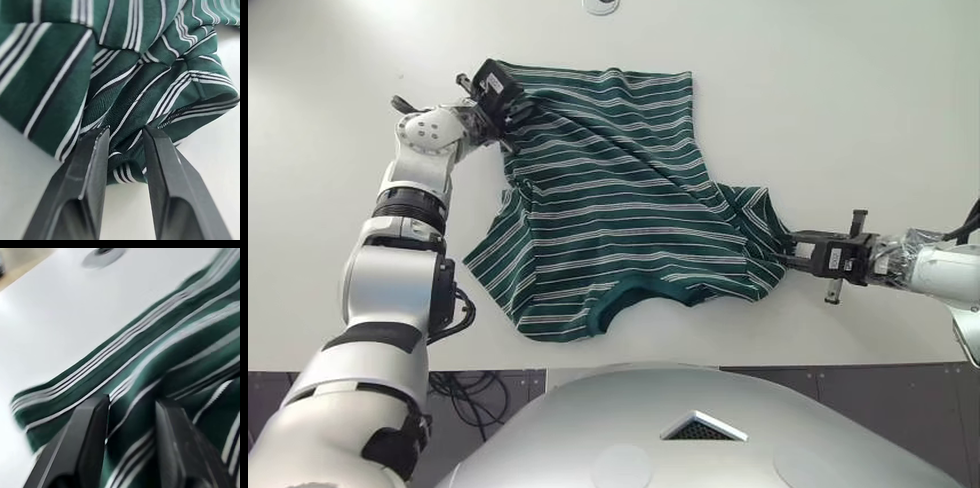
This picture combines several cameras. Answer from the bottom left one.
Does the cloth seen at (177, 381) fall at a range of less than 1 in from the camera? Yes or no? no
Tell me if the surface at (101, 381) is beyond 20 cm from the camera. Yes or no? no
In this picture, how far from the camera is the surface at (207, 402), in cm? Its depth is about 7.9 cm.
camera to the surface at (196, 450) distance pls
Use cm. 5.4 cm from the camera.
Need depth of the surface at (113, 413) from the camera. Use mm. Maybe 91 mm.
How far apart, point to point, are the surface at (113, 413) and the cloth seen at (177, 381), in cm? 3.8 cm
